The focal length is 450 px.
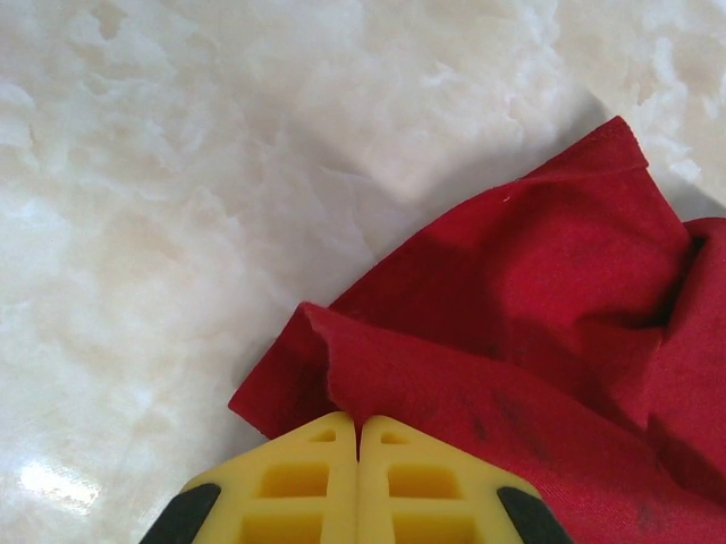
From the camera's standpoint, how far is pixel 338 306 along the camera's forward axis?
0.188 meters

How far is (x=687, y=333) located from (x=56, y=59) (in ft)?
0.945

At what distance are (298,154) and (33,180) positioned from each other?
9.9 cm

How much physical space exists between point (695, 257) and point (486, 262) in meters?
0.106

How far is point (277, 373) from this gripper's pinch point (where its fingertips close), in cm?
8.5

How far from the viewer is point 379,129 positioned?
0.196 meters

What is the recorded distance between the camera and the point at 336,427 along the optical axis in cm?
8.4

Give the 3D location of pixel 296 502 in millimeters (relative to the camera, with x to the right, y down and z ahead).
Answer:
(-8, 31, 61)

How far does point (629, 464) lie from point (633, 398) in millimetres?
31

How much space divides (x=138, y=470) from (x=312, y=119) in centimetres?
15.8

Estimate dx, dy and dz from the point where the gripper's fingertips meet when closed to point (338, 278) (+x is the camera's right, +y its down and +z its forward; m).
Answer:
(-0.008, -0.033, 0.099)

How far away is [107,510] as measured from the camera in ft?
0.558

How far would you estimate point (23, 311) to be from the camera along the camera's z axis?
0.161 metres

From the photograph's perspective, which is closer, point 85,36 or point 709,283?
point 85,36

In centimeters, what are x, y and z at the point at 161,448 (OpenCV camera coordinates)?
(-7.6, 6.8, 17.5)

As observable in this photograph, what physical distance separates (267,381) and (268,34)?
14.1 cm

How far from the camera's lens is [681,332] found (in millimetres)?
203

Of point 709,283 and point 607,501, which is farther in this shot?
point 709,283

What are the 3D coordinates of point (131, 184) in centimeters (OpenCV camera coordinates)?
(-8.6, -3.5, 17.0)

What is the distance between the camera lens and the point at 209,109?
0.177m

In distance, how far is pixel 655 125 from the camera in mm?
237

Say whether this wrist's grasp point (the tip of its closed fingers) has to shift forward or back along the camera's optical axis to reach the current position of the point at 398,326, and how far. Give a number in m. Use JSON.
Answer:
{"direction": "forward", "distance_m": 0.096}

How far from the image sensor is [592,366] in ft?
0.663

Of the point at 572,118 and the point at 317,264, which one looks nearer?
the point at 317,264

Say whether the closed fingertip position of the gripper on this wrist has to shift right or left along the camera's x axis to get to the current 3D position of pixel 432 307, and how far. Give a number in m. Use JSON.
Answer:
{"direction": "right", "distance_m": 0.033}
